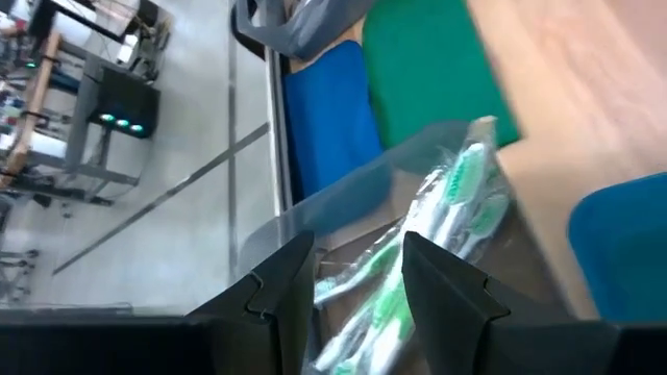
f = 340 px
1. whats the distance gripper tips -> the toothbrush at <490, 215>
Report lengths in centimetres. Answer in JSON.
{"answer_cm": 12.7}
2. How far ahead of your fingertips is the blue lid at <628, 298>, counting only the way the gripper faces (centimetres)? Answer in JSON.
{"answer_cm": 4.7}
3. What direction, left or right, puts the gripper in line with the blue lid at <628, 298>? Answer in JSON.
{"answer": "right"}
